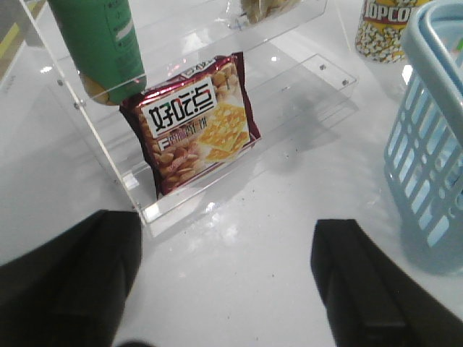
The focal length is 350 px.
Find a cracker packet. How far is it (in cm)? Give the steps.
Pixel: (192, 123)
Opposite edges: (141, 148), (247, 98)
Span in pixels = √((247 - 141)² + (148 - 98)²) = 117 px
Physical span ≈ 13.6 cm
Distance = focal length × physical span / span in pixels = 350 × 13.6 / 117 = 40.7 cm
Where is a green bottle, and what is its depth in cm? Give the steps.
Pixel: (97, 29)
Opposite edges: (72, 57), (134, 30)
Span in pixels = √((134 - 72)² + (57 - 30)²) = 68 px
Physical span ≈ 6.4 cm
Distance = focal length × physical span / span in pixels = 350 × 6.4 / 68 = 32.9 cm
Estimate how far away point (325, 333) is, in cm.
33.0
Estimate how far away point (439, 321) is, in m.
0.069
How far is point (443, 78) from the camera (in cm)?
27.1
